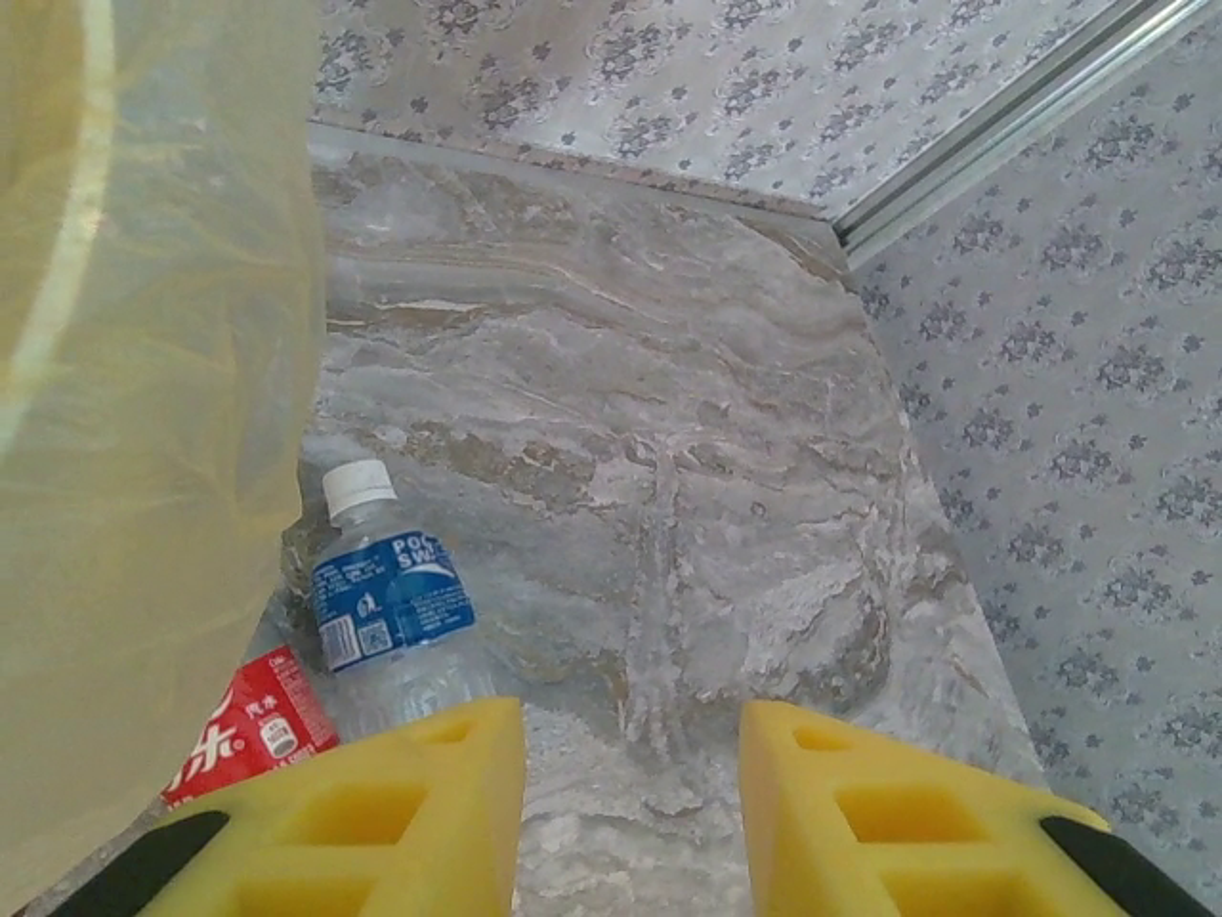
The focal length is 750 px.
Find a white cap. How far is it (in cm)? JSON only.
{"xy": [358, 482], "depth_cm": 34.3}
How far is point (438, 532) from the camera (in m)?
0.404
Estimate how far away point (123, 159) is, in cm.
7.7
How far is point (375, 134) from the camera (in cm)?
47.7
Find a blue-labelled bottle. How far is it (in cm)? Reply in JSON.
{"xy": [392, 606], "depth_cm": 31.6}
